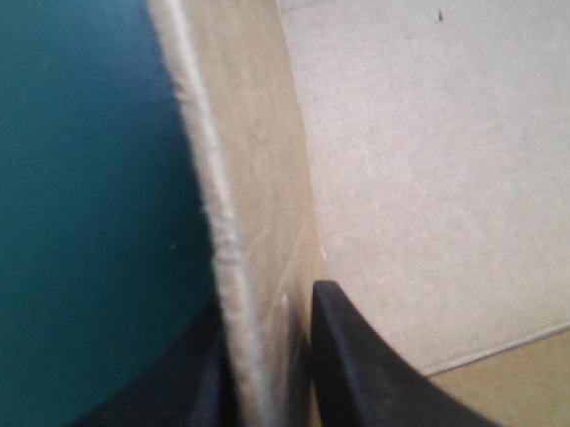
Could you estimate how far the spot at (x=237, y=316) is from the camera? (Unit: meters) 0.083 metres
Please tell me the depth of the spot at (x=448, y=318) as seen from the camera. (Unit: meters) 0.196 metres
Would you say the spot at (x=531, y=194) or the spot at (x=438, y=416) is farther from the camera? The spot at (x=531, y=194)
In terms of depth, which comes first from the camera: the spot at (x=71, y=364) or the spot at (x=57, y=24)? The spot at (x=57, y=24)
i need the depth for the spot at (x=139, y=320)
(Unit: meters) 0.180 metres
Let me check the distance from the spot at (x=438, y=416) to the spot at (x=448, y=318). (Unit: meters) 0.137 metres
